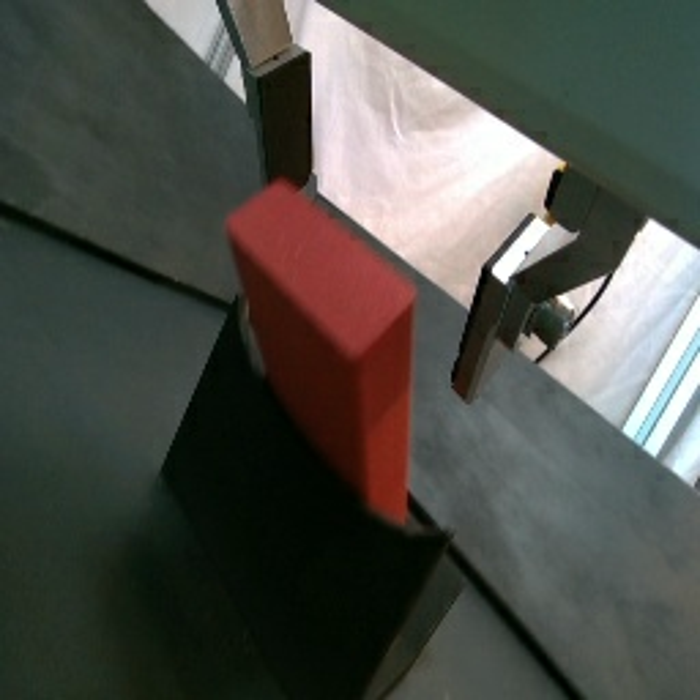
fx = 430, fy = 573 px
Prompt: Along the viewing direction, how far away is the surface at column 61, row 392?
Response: 0.200 metres.

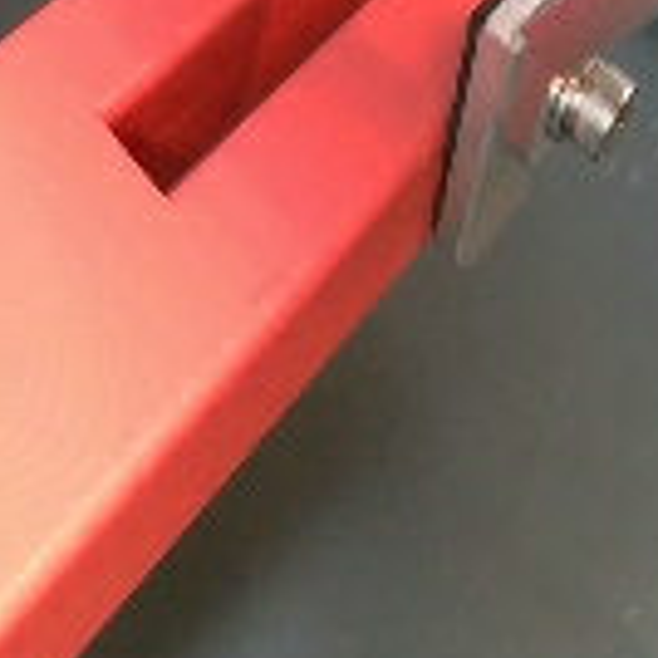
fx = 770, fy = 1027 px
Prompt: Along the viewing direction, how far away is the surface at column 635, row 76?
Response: 0.234 metres.

